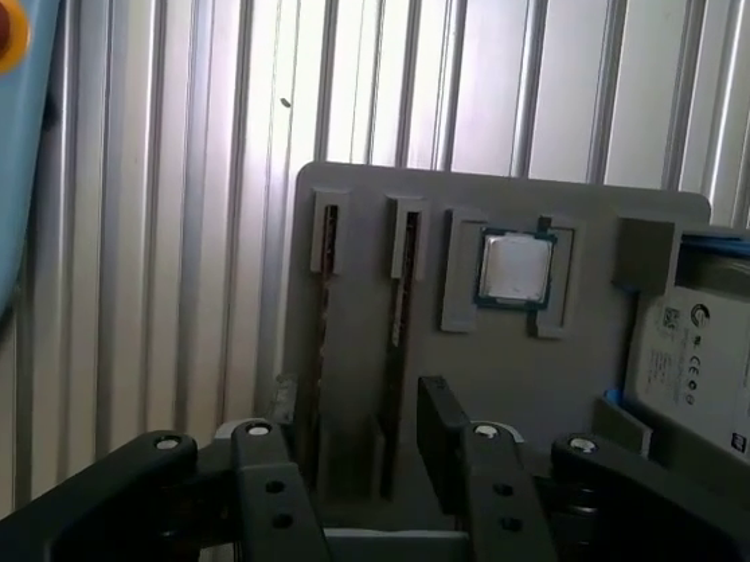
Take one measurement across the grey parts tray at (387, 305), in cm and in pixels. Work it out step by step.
Physical span ≈ 17.1 cm
Opposite edges: (287, 336), (624, 365)
Span in the image = √((624 − 287)² + (365 − 336)²) = 338 px
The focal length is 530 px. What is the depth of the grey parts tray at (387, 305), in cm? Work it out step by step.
Distance = focal length × physical span / span in the image = 530 × 17.1 / 338 = 26.8 cm
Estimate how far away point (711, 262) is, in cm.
21.7
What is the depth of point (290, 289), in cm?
25.9
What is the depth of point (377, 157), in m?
0.259
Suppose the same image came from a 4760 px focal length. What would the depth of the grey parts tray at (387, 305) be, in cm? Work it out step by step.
Distance = focal length × physical span / span in the image = 4760 × 17.1 / 338 = 240.8 cm
